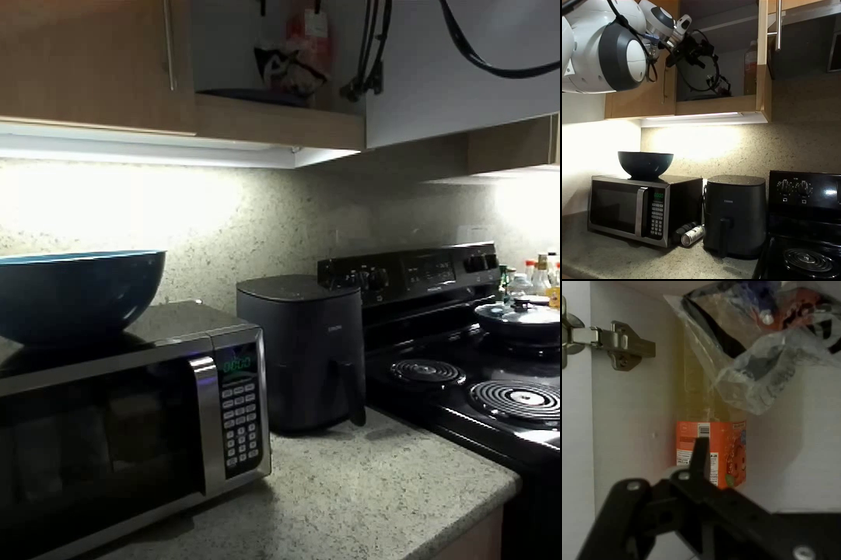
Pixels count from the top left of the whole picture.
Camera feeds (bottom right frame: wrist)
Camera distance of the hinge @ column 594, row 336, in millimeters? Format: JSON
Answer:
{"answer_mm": 267}
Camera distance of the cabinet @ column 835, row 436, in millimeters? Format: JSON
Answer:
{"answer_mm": 417}
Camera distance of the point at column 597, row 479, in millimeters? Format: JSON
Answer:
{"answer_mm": 298}
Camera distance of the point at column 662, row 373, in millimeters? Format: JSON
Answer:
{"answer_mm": 357}
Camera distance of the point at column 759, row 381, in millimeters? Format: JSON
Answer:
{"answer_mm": 180}
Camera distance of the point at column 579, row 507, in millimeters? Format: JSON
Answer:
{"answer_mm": 280}
